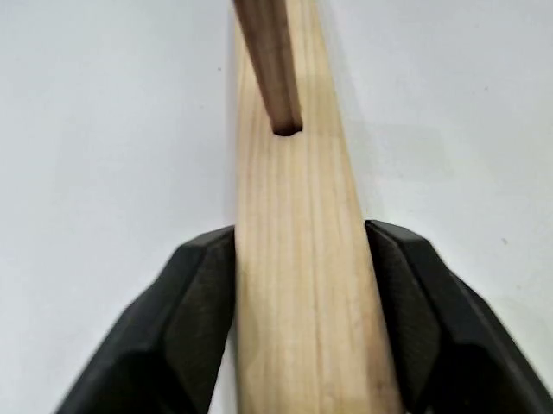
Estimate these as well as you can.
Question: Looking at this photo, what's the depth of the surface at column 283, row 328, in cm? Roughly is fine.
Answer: ~7 centimeters

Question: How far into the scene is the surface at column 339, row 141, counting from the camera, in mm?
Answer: ~97 millimeters

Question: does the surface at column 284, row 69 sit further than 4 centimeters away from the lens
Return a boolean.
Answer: true

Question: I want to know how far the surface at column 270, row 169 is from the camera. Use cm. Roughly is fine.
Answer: ~9 centimeters

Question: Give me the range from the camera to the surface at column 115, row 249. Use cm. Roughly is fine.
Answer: ~10 centimeters

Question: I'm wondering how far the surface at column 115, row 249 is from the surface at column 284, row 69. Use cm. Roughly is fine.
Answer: ~9 centimeters

